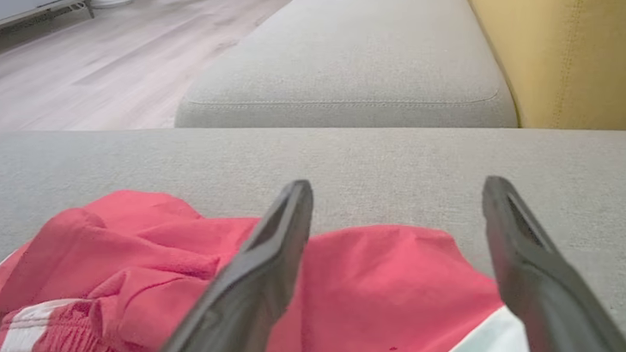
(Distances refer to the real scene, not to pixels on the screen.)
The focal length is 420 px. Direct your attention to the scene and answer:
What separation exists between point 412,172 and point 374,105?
0.280 meters

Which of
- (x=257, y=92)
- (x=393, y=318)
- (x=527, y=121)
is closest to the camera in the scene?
(x=393, y=318)

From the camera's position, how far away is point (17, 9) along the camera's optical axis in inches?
100.22

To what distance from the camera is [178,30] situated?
8.404 ft

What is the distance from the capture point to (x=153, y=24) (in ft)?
9.082

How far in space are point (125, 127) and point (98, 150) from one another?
3.452 ft

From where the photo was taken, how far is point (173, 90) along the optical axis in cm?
173.1

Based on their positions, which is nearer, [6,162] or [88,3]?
[6,162]

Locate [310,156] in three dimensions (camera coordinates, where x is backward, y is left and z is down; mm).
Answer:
(-426, 2, -19)

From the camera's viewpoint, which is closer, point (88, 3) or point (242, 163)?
point (242, 163)

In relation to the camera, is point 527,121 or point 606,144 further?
point 527,121

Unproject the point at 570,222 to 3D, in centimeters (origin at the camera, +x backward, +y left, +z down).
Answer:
(-29.0, -19.2, 3.6)

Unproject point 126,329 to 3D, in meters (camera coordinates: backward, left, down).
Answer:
(-0.194, 0.076, 0.064)

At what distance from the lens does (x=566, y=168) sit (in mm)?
353

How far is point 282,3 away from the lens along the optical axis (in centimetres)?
302.6

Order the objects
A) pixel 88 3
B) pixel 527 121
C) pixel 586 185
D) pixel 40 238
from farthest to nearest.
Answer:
pixel 88 3 > pixel 527 121 > pixel 586 185 > pixel 40 238

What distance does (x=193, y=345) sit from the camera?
70 millimetres

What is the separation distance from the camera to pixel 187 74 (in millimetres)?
1877

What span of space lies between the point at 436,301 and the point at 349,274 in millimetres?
48

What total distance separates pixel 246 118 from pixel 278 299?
0.616 m

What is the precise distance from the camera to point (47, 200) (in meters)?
0.419

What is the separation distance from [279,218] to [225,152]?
0.373 meters

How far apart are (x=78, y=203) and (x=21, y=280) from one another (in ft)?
0.516
